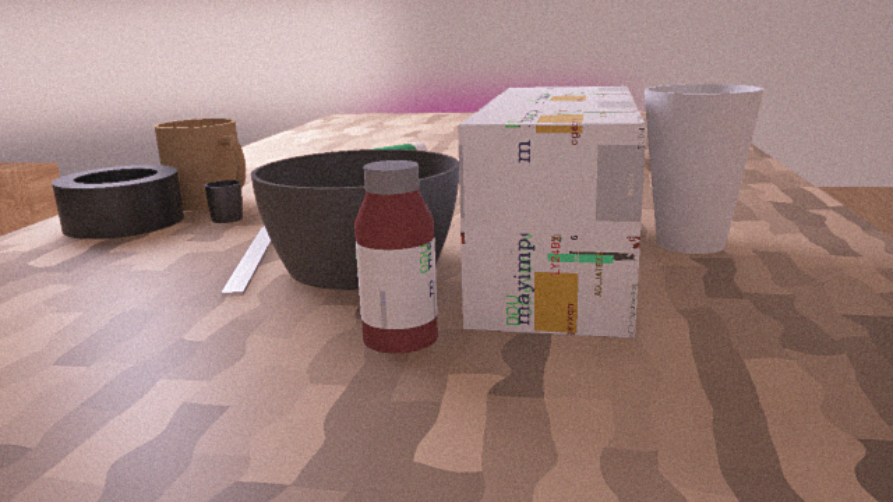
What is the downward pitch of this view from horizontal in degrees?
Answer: approx. 18 degrees
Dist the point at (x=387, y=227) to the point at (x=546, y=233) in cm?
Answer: approx. 9 cm
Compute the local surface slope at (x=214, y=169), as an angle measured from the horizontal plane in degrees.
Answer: approx. 88 degrees
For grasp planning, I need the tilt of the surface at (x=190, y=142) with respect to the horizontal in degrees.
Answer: approx. 90 degrees
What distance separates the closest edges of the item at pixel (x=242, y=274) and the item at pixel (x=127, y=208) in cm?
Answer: approx. 10 cm
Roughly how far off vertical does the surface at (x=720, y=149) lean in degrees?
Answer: approx. 8 degrees
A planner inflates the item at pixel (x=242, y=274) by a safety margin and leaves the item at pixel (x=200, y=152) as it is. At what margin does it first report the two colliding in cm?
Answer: approx. 10 cm
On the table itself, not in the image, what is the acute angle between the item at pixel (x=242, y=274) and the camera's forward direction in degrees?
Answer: approx. 4 degrees
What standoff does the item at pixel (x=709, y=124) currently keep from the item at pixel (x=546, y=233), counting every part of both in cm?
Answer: approx. 1 cm
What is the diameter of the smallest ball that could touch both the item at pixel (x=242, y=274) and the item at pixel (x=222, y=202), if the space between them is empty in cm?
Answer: approx. 5 cm
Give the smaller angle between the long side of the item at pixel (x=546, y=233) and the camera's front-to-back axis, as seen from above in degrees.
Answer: approx. 12 degrees
